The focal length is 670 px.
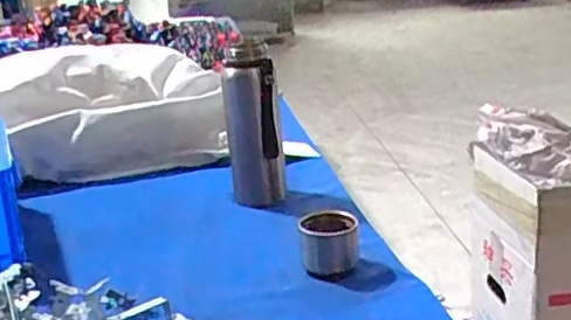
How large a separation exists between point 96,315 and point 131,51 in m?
0.57

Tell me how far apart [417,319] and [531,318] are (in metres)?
0.59

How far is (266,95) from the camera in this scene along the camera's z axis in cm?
86.5

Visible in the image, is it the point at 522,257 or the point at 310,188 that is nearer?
the point at 310,188

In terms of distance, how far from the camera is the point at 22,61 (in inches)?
41.48

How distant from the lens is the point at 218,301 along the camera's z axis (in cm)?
67.5

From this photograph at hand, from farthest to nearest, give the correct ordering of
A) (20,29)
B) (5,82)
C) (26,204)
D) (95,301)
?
(20,29) → (5,82) → (26,204) → (95,301)

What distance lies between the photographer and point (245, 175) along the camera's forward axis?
98.3 cm

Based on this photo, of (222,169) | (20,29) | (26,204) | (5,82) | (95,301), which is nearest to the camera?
(95,301)

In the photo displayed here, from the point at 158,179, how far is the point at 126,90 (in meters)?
0.15

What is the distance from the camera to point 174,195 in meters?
0.99

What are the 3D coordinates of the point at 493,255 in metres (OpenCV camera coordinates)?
(0.387, 0.178, 1.251)

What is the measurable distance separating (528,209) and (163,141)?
59.0 cm

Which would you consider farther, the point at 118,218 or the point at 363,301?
the point at 118,218

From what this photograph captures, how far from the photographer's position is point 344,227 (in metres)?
0.70

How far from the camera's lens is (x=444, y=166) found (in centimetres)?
273.7

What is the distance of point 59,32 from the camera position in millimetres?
1414

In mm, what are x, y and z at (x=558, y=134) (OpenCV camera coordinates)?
(523, -48, 1283)

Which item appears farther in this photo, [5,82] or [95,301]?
[5,82]

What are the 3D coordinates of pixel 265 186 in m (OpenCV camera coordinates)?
(-0.030, 0.038, 0.976)

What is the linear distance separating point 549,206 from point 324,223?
19.56 inches

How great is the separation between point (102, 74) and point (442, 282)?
1.38m

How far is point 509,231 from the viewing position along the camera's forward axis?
3.849ft
